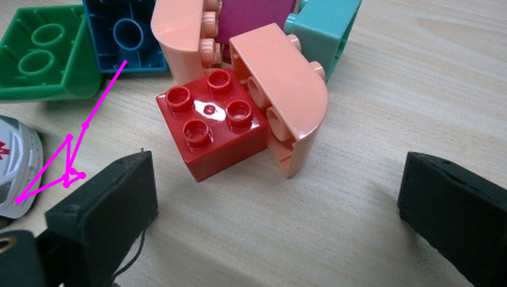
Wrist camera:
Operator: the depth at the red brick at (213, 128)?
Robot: 9.1 centimeters
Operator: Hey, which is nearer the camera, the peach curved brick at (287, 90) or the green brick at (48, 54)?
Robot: the peach curved brick
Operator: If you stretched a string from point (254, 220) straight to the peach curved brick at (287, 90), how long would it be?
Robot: 4.8 centimeters
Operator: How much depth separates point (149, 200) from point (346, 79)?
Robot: 4.7 centimeters
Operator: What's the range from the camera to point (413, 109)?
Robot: 11.7 centimeters
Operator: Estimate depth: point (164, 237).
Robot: 9.3 centimeters
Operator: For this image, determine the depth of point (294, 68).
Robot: 8.7 centimeters
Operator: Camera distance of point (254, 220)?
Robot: 9.5 centimeters
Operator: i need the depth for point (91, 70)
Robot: 11.2 centimeters
